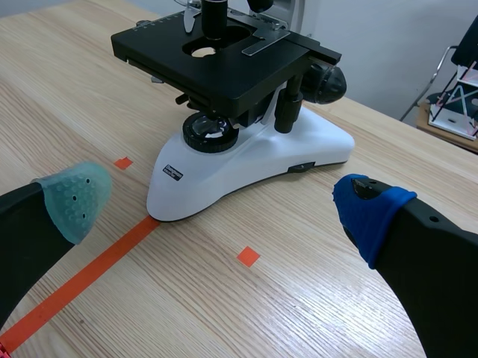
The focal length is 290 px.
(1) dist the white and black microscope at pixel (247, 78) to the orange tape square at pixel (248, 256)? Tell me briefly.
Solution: About 195 mm, straight-line.
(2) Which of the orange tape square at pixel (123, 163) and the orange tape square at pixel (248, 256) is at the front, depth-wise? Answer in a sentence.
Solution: The orange tape square at pixel (248, 256) is in front.
